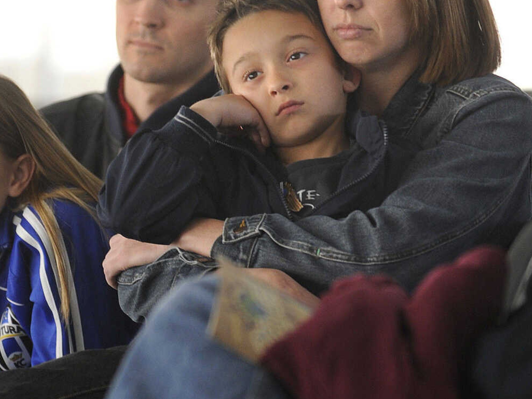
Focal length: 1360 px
Q1. Guess how far the boy's dark sweatshirt is from the lens. (in m)
A1. 1.66

